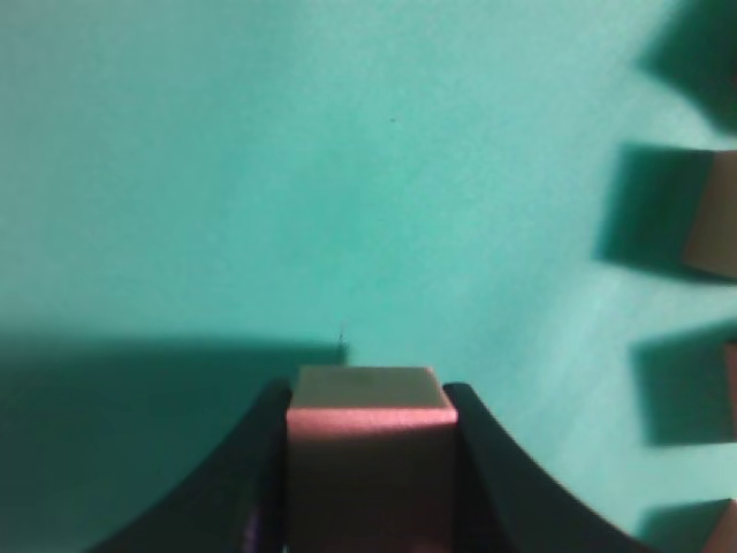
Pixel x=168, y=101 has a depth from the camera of 6 in.
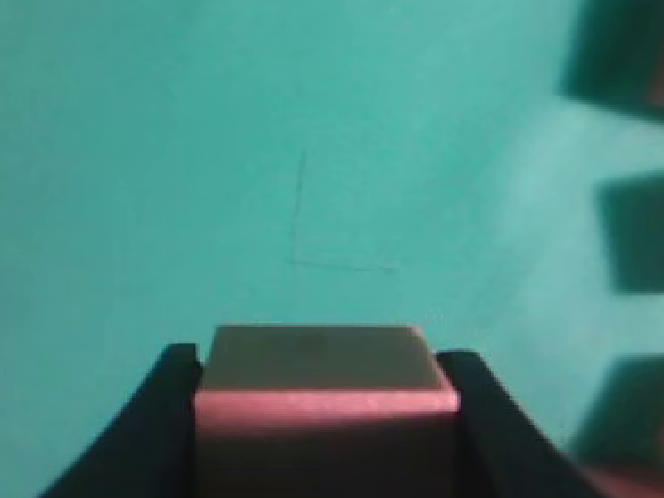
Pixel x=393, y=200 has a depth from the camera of 9 in.
